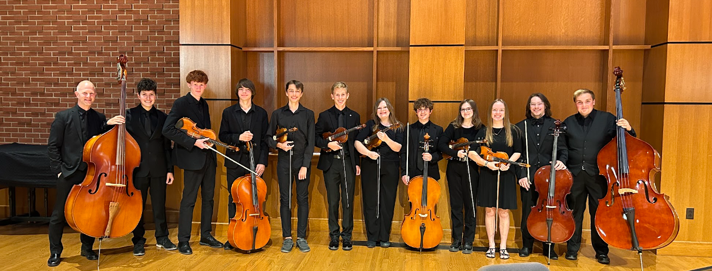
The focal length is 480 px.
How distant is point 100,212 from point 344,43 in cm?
259

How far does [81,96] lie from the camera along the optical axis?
3.40m

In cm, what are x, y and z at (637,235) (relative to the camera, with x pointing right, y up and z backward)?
(180, -64, -305)

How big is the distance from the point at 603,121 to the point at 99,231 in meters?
3.59

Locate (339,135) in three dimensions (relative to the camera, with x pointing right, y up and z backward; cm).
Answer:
(-13, 0, -372)

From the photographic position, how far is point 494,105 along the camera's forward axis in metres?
3.67

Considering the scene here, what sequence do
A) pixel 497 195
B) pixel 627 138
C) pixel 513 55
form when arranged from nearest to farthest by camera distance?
pixel 627 138, pixel 497 195, pixel 513 55

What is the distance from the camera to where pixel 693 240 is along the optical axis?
3869 millimetres

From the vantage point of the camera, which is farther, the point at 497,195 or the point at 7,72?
the point at 7,72

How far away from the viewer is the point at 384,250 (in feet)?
12.8

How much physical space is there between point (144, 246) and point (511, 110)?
3429mm

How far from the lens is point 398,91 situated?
4582mm

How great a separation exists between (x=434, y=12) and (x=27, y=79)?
415 cm

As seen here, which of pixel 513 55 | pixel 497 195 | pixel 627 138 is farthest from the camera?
pixel 513 55

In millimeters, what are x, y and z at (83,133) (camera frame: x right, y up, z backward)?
(-1951, 18, -3420)

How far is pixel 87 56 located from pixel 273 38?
6.43 ft

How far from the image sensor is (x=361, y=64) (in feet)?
15.1

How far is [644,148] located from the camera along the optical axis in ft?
10.2

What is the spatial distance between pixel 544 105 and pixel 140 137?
123 inches

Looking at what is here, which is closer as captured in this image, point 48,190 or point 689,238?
point 689,238

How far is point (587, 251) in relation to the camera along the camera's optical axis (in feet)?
12.9

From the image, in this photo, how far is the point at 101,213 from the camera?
10.1 feet

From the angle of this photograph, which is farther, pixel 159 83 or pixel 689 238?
pixel 159 83
